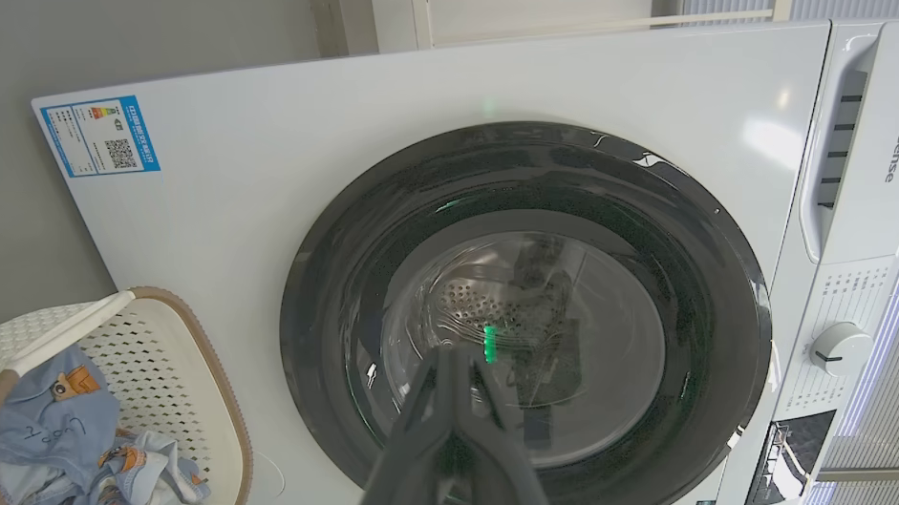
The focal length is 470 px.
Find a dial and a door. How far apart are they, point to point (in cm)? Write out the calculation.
Dial: at (841, 348), depth ≈ 44.0 cm
Door: at (333, 341), depth ≈ 46.0 cm
Offset in the image plane ≈ 48.6 cm
Depth offset = 46.0 - 44.0 = 2.0 cm
Straight-line distance = √(offset in the image plane² + depth offset²) = √(48.6² + 2.0²) = 48.6 cm
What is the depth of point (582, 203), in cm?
38.9
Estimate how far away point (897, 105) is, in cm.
34.2
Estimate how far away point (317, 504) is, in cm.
64.1
